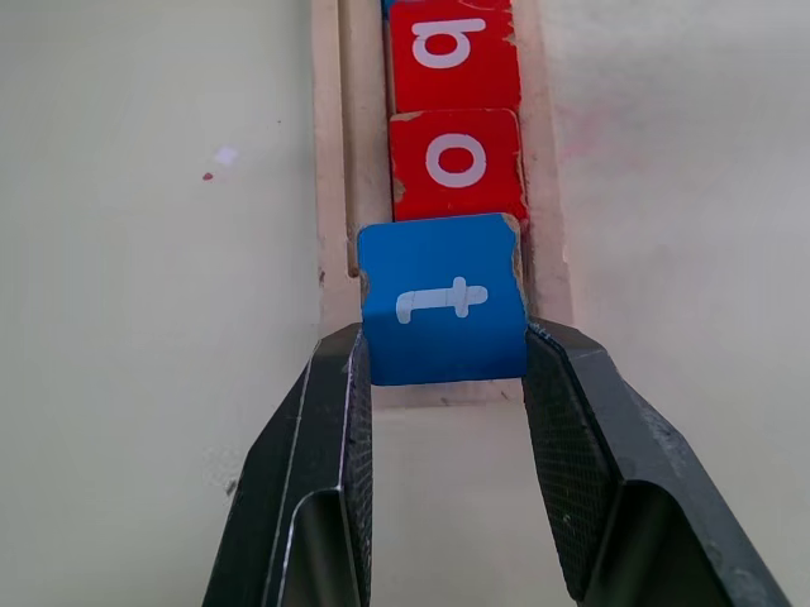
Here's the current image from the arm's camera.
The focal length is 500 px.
Would a 7 cm slot accommodate the blue block located at x=443, y=302 widthwise?
=> yes
What's the depth of the blue block located at x=443, y=302 in this frame in centimetres?
=> 9.1 cm
